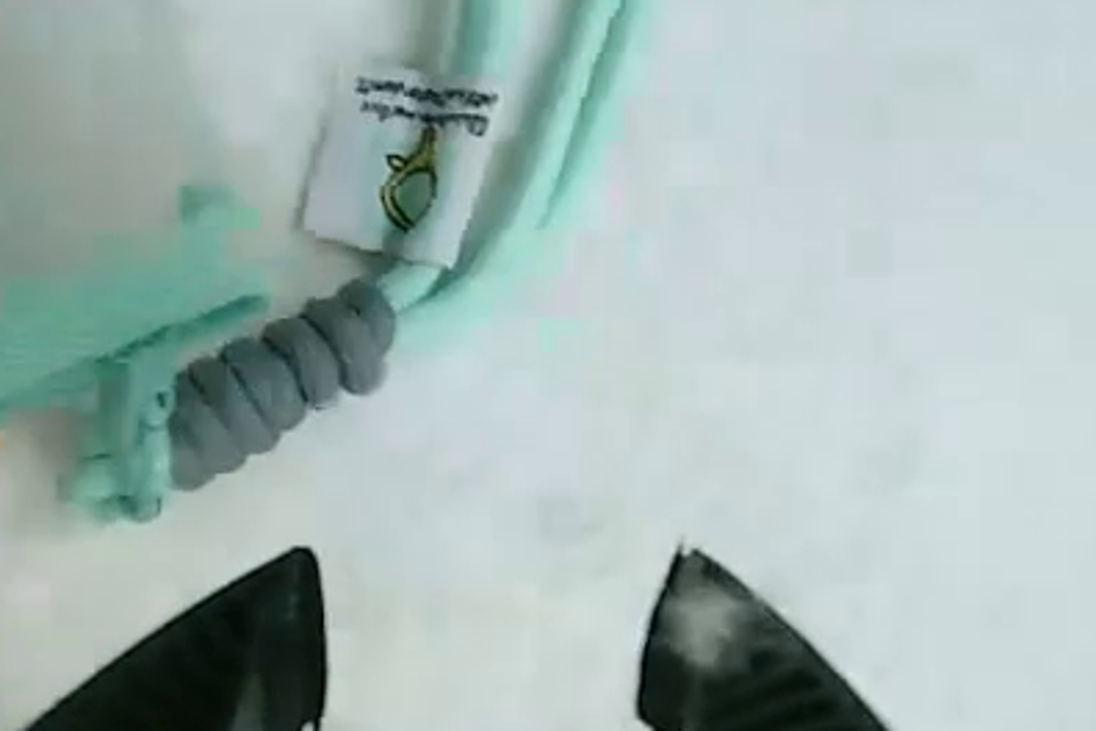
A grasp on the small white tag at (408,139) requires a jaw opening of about 1 in.
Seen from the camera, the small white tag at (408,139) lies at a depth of 8 in.
